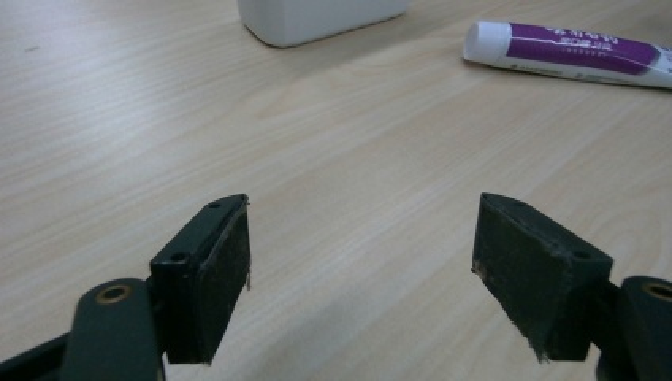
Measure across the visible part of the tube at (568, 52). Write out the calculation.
Real span: about 3.1 cm
Opposite edges: (565, 76), (572, 31)
Span in the image = sqrt((572 - 565)^2 + (76 - 31)^2) = 46 px
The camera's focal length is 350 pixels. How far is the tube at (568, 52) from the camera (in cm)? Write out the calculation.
Distance from the camera = focal length * real span / span in the image = 350 * 3.1 / 46 = 23.6 cm
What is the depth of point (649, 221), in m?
0.185
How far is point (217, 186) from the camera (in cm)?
17.7
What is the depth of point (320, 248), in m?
0.160
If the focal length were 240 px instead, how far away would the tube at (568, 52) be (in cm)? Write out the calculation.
Distance from the camera = focal length * real span / span in the image = 240 * 3.1 / 46 = 16.2 cm
